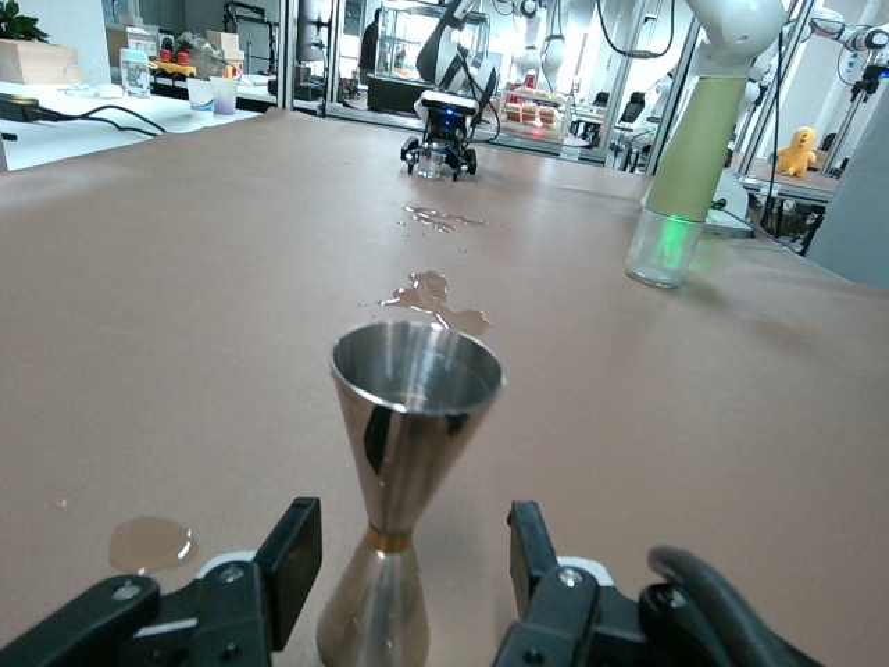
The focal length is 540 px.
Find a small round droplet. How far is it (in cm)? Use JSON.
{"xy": [152, 541], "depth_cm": 21.7}
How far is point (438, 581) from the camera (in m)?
0.22
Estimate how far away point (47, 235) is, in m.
0.48
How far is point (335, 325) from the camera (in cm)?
41.8
